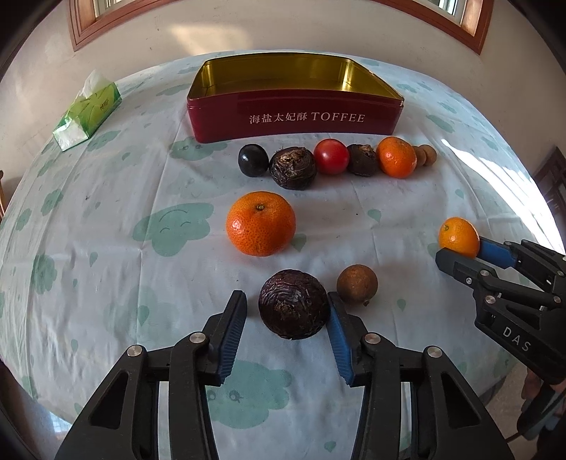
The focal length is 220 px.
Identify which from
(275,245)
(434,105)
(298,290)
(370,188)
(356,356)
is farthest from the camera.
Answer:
(434,105)

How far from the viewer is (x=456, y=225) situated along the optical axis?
128mm

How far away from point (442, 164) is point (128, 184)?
35.3 centimetres

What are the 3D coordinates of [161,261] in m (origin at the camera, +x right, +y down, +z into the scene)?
(-0.086, 0.016, 0.135)

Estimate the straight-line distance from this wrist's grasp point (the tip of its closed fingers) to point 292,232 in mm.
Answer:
39

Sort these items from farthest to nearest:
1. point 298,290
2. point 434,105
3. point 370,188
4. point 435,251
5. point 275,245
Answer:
point 434,105
point 370,188
point 435,251
point 275,245
point 298,290

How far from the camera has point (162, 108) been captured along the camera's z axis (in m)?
0.24

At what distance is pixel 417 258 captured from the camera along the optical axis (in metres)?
0.14

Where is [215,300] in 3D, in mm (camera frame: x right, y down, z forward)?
(-42, 37, 126)

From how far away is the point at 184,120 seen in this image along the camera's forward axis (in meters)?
0.22

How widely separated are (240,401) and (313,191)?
156 mm

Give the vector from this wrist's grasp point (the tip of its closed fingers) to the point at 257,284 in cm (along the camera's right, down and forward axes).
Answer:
(-1.6, -0.7, 0.1)

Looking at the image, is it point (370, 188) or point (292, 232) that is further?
point (370, 188)

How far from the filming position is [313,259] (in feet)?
0.46

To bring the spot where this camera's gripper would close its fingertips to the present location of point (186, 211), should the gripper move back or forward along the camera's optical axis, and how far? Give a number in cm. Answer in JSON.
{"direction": "forward", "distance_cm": 2.5}

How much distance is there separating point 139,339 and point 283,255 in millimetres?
114

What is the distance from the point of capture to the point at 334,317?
3.88 inches

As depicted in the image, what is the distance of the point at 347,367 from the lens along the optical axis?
0.224ft

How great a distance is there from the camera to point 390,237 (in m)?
0.15

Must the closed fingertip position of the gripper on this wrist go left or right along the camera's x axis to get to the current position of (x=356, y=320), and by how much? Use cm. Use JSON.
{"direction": "right", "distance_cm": 3.3}

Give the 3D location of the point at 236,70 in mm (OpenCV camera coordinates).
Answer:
(-74, -266, 260)

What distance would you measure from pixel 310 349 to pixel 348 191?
123mm

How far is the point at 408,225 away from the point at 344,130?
12.6 cm

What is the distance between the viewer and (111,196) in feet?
0.53

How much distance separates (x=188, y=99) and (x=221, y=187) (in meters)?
0.09

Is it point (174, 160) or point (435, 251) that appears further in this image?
point (174, 160)
